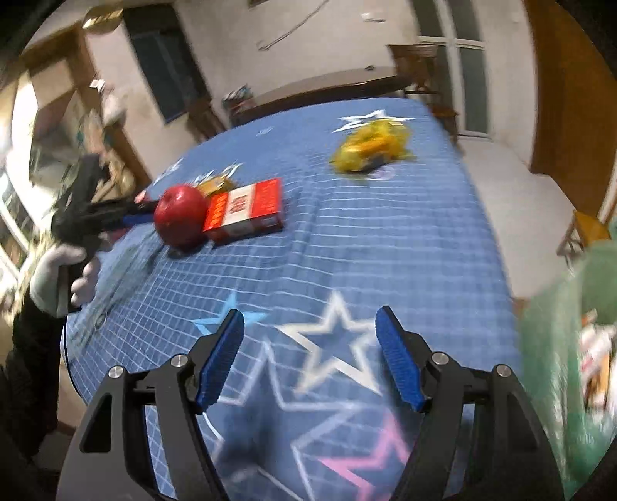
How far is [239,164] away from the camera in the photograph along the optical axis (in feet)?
1.147

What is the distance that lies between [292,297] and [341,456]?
0.320ft

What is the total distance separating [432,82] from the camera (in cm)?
115.6

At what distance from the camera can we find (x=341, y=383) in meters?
0.103

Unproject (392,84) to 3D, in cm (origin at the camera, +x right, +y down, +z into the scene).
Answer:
(33.3, -69.4, 73.1)

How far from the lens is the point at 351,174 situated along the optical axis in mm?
227

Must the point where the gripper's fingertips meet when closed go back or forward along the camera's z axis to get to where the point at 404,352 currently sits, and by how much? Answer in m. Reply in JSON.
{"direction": "back", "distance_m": 0.053}

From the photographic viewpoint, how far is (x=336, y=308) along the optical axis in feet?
0.435

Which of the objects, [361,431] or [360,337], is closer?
[361,431]

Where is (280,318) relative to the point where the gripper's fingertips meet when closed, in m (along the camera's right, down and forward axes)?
(-0.019, 0.001, 0.009)

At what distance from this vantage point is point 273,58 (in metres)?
1.357

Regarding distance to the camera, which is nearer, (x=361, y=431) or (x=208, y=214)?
(x=361, y=431)

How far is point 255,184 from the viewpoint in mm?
218

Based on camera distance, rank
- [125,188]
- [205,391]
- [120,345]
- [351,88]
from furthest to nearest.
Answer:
[125,188] > [351,88] > [120,345] > [205,391]

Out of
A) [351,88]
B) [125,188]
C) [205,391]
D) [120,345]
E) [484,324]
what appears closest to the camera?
[205,391]

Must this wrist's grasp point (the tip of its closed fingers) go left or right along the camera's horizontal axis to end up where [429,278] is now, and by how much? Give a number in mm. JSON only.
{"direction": "right", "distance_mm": 69}

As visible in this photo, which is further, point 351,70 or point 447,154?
point 351,70

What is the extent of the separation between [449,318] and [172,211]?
0.765ft

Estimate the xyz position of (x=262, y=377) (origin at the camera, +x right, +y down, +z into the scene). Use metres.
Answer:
(-0.026, 0.066, 0.115)

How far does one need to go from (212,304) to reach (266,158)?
248 mm

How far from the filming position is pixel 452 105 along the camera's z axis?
1.333m

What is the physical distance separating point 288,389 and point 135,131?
4.979ft

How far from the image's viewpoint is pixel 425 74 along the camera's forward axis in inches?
43.53

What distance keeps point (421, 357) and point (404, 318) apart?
0.046 m

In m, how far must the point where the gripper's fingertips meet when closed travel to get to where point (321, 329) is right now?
0.007

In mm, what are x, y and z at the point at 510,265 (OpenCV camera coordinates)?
(829, 40, 718)

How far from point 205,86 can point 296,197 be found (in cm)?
208.5
